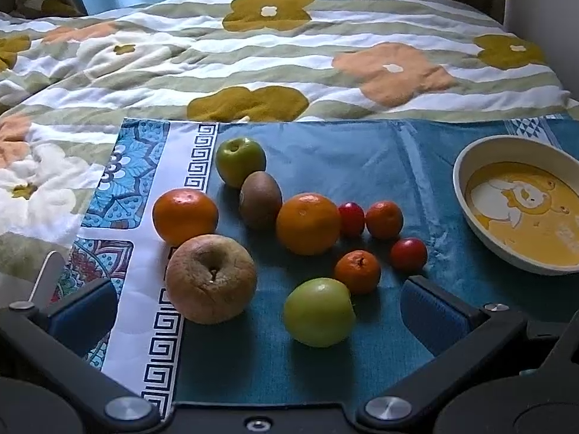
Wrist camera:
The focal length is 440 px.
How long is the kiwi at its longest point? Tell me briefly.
The length of the kiwi is about 5.9 centimetres.

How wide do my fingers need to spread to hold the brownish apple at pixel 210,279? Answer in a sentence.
The span of the brownish apple at pixel 210,279 from edge to edge is 7.2 centimetres.

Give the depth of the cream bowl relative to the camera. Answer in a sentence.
The distance between the lens and the cream bowl is 46.2 centimetres.

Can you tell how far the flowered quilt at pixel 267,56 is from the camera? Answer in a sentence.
In this image, the depth of the flowered quilt is roughly 109.4 centimetres.

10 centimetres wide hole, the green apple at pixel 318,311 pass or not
yes

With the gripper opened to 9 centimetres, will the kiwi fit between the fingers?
yes

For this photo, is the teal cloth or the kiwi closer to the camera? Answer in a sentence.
In this photo, of the teal cloth and the kiwi, the one closer to the camera is the teal cloth.

